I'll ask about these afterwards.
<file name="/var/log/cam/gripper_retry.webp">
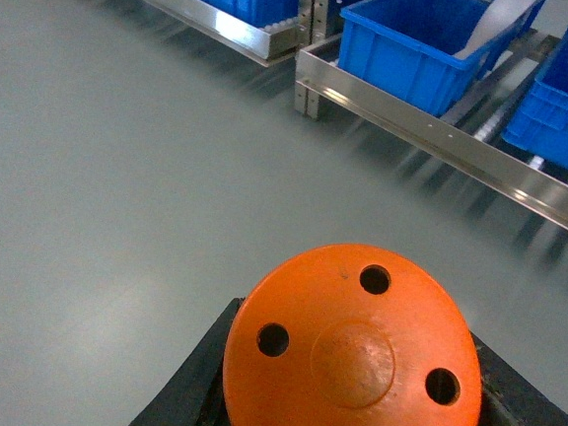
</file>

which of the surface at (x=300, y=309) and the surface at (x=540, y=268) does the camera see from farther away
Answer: the surface at (x=540, y=268)
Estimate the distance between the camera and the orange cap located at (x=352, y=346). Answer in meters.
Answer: about 0.069 m
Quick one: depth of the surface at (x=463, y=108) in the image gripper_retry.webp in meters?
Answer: about 1.052 m
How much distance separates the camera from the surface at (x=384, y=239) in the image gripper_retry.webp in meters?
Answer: about 1.203 m
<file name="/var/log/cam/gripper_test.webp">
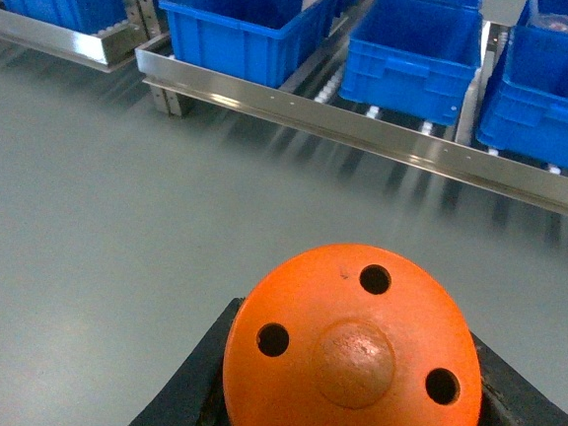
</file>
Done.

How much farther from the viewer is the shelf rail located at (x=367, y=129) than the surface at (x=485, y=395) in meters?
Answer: about 0.944 m
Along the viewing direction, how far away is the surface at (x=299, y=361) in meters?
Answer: about 0.068 m
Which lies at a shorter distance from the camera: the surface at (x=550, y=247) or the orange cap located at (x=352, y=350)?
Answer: the orange cap located at (x=352, y=350)
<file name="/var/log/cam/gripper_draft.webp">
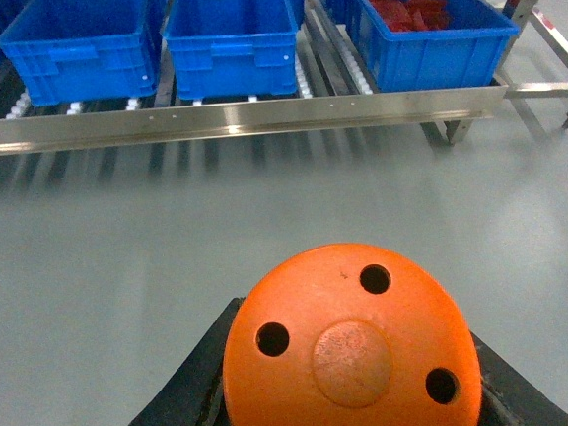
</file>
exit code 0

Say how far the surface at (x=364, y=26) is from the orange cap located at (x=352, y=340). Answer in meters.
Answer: about 1.262 m
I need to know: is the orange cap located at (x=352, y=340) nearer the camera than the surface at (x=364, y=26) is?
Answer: yep
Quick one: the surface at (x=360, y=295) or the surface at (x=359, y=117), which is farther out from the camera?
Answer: the surface at (x=359, y=117)
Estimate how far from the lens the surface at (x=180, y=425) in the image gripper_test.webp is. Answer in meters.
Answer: about 0.059 m
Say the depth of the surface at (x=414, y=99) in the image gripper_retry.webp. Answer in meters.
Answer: about 1.022 m
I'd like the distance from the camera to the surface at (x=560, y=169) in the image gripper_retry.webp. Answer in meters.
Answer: about 0.987 m
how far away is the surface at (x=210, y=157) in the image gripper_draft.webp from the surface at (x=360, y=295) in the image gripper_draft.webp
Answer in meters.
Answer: about 1.387 m
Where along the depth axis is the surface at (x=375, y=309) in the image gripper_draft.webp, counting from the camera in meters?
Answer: about 0.069 m
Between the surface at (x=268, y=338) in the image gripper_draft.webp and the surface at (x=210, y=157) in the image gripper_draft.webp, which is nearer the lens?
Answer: the surface at (x=268, y=338) in the image gripper_draft.webp
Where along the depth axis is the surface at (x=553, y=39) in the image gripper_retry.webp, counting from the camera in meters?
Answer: about 1.507 m
